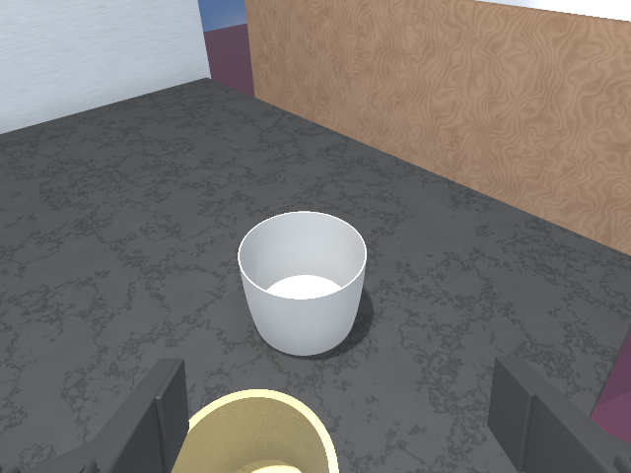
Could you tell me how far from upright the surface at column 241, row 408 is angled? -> 1 degree
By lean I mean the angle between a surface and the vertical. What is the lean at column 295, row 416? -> 1 degree
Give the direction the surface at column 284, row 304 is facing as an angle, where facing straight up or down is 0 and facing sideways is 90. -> 90 degrees
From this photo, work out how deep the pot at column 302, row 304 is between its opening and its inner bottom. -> 8.9 cm
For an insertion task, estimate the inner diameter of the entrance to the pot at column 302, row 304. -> 11.6 cm
